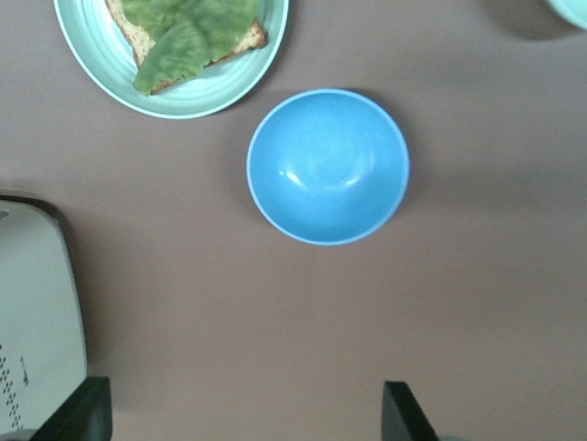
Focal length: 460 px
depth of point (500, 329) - 19.4 inches
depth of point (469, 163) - 17.1 inches
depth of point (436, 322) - 19.6 inches
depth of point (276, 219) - 16.4 inches
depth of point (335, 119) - 16.1 inches
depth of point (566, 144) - 16.5 inches
